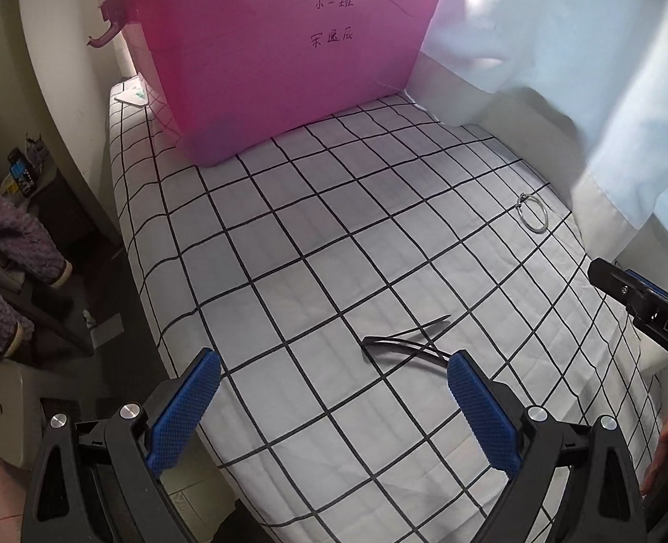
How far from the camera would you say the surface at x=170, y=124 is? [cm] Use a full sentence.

In camera coordinates, the surface at x=170, y=124 has a depth of 20 cm.

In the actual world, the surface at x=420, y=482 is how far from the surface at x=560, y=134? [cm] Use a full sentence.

A straight line from the surface at x=420, y=482 to the surface at x=560, y=134 would be 38 cm long.

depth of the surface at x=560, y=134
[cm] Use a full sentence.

The camera is separated from the surface at x=560, y=134 by 24 cm.

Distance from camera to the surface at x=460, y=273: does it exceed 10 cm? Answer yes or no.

yes

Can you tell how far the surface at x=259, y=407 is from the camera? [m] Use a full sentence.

The surface at x=259, y=407 sits 0.15 m from the camera.

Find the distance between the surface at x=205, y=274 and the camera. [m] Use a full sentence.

From where the picture was taken, the surface at x=205, y=274 is about 0.18 m away.

